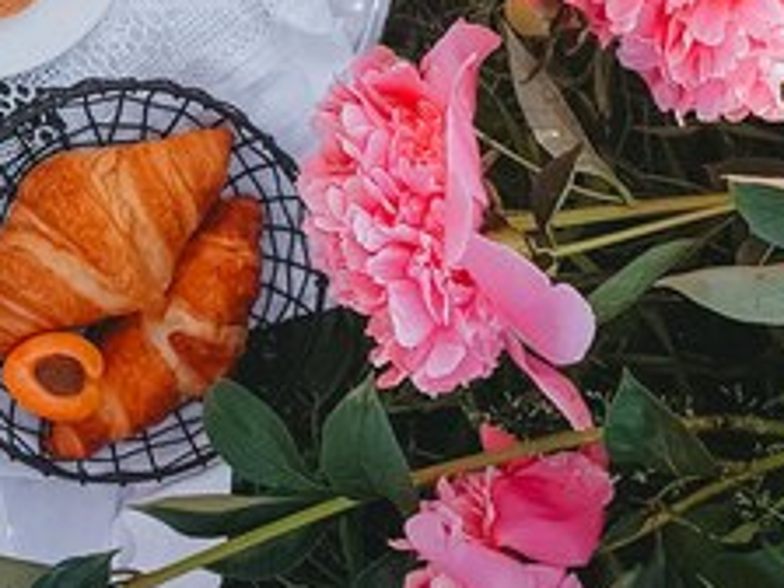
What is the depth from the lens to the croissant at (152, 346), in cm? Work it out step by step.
Opposite edges: (262, 209), (53, 454)
Physical span across the line of sight: about 23.3 cm
Span in pixels = sqrt((262 - 53)^2 + (454 - 209)^2) = 322 px
Focal length: about 2150 px
Depth = focal length * physical span / span in pixels = 2150 * 23.3 / 322 = 155.6 cm
